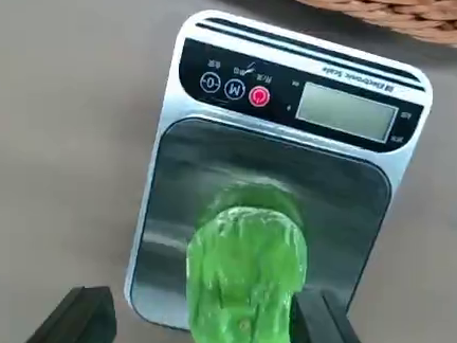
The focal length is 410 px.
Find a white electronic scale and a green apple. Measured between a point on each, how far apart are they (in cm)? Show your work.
White electronic scale: pixel (288, 138), depth ≈ 23.9 cm
Green apple: pixel (245, 286), depth ≈ 18.5 cm
Gap in the image plane ≈ 7.6 cm
Depth gap = 23.9 - 18.5 = 5.4 cm
Distance = sqrt(gap in the image plane^2 + depth gap^2) = sqrt(7.6^2 + 5.4^2) = 9.3 cm
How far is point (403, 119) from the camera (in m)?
0.232
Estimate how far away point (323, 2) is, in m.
0.179
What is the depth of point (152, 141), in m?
0.267
